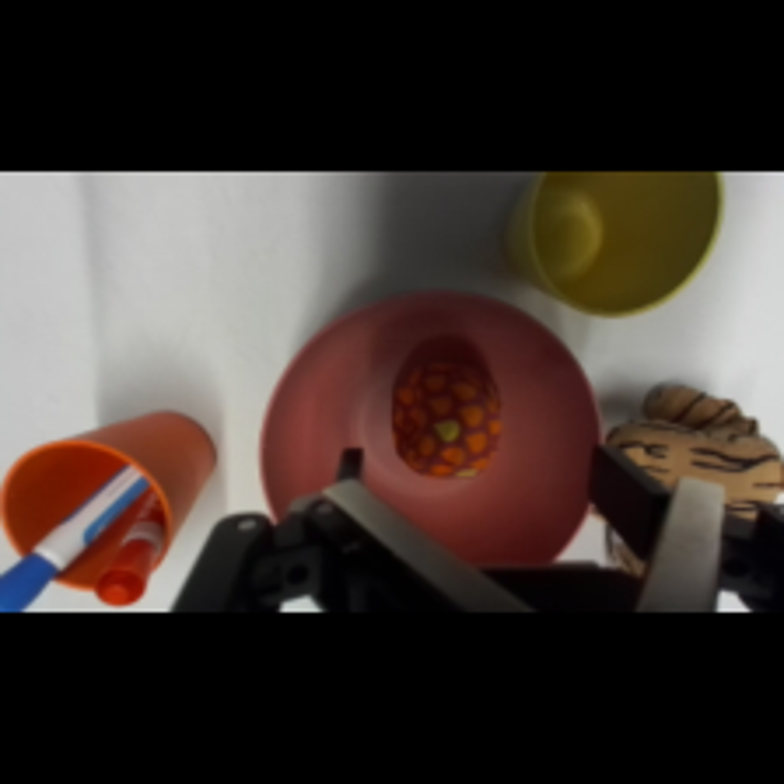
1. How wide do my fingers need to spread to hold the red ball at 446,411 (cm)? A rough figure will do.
Something like 6 cm.
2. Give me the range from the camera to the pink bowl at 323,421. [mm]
Depth: 252 mm.
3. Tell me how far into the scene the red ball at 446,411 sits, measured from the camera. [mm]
Close to 222 mm.
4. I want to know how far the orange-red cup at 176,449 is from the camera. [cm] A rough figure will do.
It's about 23 cm away.
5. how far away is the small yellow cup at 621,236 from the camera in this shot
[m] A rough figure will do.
It's roughly 0.23 m from the lens.
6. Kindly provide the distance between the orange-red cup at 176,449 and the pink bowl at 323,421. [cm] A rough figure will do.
That's roughly 8 cm.
